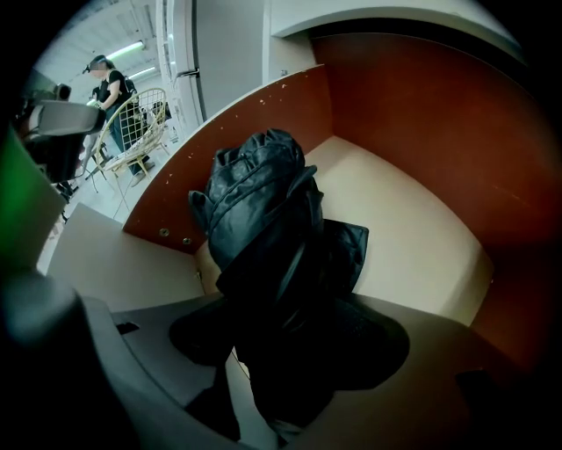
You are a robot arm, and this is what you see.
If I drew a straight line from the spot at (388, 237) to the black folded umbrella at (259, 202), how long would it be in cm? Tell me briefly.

Straight line: 12.0 cm.

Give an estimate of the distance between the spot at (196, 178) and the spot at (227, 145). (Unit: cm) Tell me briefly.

Around 4.2 cm.

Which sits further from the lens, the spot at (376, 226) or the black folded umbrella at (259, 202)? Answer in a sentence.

That's the spot at (376, 226).

